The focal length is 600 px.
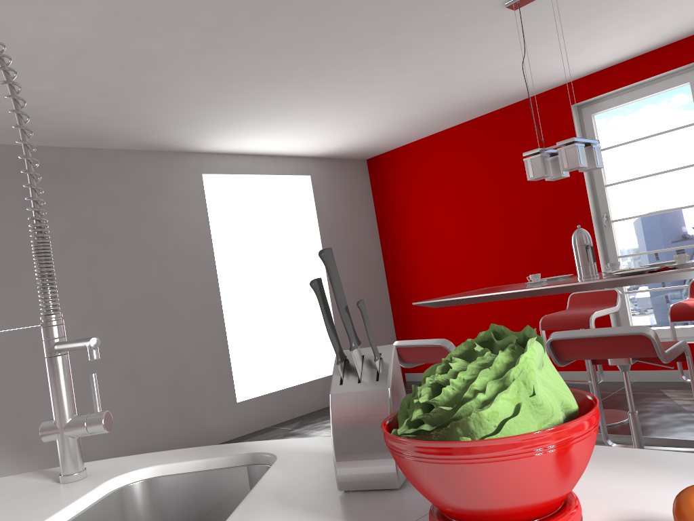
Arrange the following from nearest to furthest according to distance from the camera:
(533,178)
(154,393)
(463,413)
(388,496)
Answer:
(463,413)
(388,496)
(533,178)
(154,393)

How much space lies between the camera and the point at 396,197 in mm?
6746

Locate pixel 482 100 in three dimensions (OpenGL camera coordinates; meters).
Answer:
(1.21, 1.42, -5.34)

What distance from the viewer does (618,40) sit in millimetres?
4340

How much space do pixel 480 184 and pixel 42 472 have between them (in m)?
5.22

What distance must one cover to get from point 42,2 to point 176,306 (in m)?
2.94

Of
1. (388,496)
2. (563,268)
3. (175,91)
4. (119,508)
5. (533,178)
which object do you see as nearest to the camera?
(388,496)

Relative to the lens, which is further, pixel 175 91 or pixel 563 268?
pixel 563 268

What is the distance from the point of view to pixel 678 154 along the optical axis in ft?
15.6

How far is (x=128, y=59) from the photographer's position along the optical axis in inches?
131

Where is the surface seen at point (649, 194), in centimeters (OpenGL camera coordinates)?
(248, 54, -493)

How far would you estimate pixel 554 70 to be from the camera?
4815 millimetres

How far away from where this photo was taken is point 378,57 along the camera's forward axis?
12.8ft

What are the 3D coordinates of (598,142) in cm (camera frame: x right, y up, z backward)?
(138, 65, -330)

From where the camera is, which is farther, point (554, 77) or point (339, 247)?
point (339, 247)

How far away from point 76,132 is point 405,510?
441cm

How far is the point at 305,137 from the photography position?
5598mm

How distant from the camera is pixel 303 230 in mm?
6564

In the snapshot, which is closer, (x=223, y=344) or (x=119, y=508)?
(x=119, y=508)

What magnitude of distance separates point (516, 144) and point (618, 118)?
2.96ft

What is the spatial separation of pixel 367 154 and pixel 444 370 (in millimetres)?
6208

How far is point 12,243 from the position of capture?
171 inches

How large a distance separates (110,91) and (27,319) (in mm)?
1801
